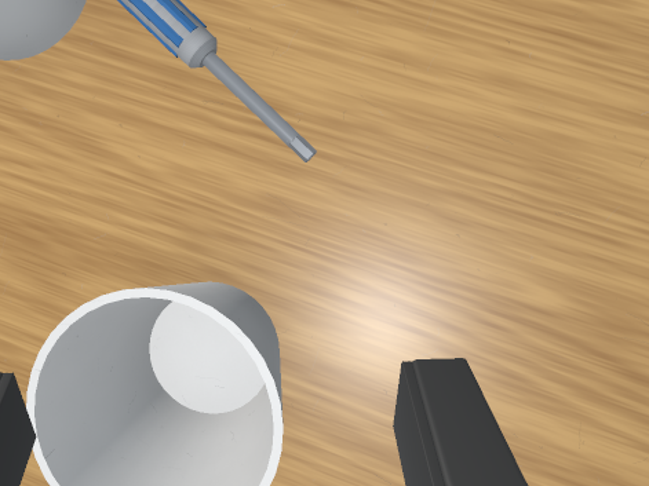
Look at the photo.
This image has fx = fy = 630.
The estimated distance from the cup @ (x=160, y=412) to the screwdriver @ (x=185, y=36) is 15.7 cm.
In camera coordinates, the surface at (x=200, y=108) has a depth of 26.5 cm.
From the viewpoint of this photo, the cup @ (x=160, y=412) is 26.8 cm away.
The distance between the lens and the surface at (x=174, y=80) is 26.4 cm.
